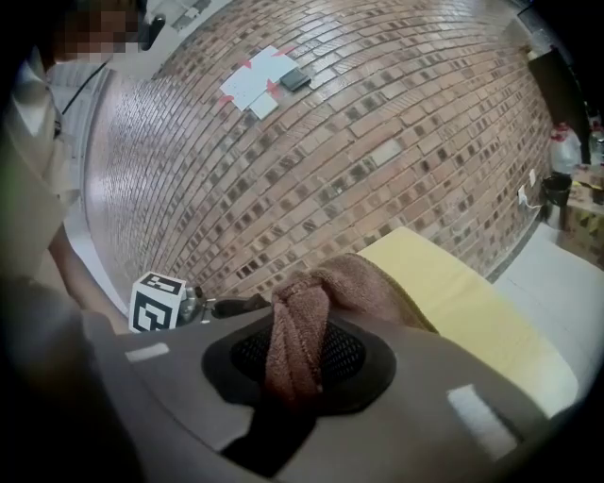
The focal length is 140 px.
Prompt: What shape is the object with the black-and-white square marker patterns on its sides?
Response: Roughly a cube

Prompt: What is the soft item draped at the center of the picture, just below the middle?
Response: A brown cloth

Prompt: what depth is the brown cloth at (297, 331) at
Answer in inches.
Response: 3.1 inches

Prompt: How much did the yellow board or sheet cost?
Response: The photo can't show what the yellow item cost.

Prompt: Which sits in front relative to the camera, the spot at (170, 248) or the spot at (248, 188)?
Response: The spot at (248, 188)

